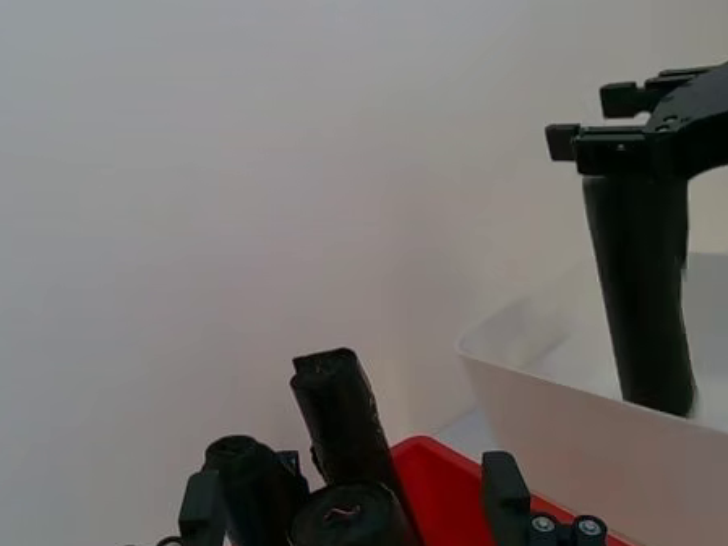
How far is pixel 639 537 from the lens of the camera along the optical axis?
39.9 cm

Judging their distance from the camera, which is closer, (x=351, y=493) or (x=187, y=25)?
(x=351, y=493)

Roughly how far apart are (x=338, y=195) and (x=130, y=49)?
0.603 ft

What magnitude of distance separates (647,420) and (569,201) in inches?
13.17

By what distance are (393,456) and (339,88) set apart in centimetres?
27.7

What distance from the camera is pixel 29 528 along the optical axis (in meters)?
0.411

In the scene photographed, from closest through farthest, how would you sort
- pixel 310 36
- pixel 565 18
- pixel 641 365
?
pixel 641 365
pixel 310 36
pixel 565 18

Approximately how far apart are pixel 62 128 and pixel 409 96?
0.885ft

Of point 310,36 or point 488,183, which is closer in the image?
point 310,36

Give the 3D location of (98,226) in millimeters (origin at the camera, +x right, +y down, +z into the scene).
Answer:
(-176, -31, 412)

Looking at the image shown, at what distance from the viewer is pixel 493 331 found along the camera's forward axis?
50.6 cm

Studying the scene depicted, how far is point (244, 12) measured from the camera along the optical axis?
1.465 ft

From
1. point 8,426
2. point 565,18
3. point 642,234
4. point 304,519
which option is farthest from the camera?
point 565,18

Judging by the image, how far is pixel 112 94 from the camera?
1.338 ft

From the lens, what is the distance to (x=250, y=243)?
470 mm

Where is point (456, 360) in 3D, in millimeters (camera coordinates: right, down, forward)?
(83, 79, 587)

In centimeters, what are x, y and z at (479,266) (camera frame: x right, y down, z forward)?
(10.4, -0.6, 58.8)

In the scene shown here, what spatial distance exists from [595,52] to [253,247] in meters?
0.397

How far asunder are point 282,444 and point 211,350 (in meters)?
0.101

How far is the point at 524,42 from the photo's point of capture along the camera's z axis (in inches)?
22.96

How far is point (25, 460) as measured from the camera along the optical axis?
0.404m

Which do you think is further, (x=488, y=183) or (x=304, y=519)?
(x=488, y=183)

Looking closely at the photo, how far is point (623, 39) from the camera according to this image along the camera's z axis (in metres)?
0.649
